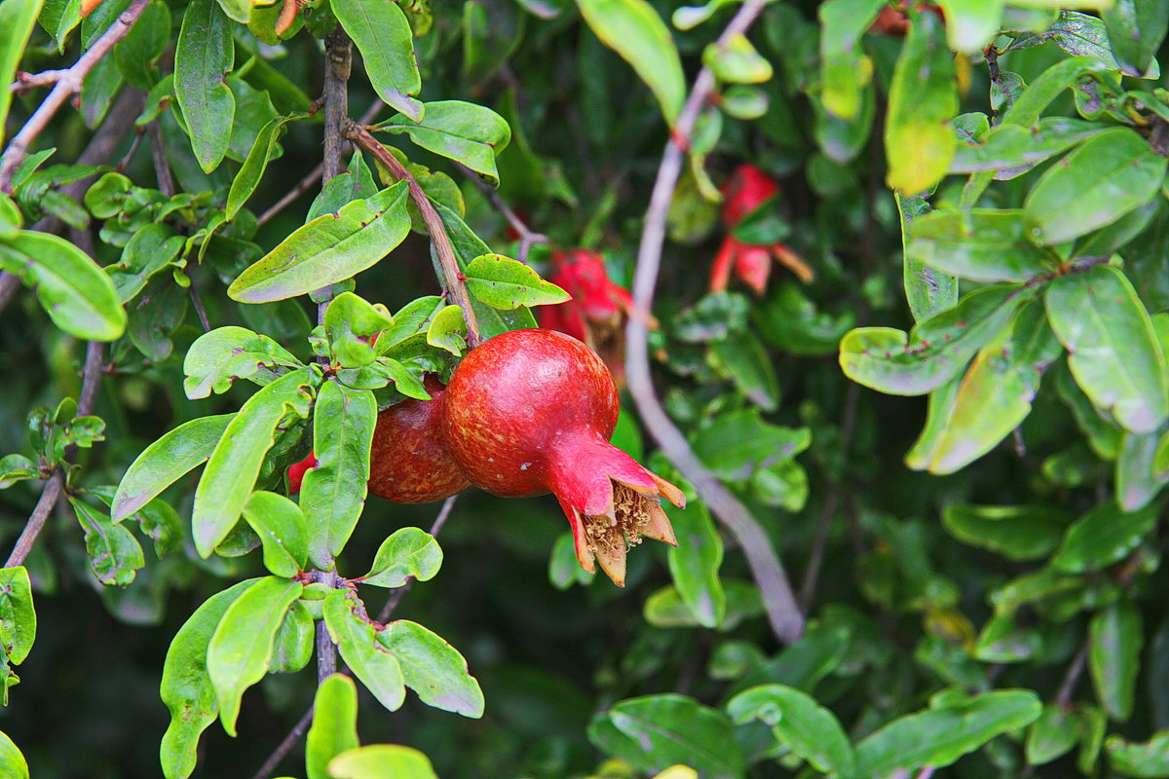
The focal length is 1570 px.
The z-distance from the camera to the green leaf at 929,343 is 40.8 centimeters.
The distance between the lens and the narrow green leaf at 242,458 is 39.3 centimeters.
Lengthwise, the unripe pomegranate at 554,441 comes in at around 7.2 centimeters.
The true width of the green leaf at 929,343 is 1.6 centimeters.
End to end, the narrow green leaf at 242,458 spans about 5.0 centimeters.
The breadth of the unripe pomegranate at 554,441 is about 4.1 centimeters.
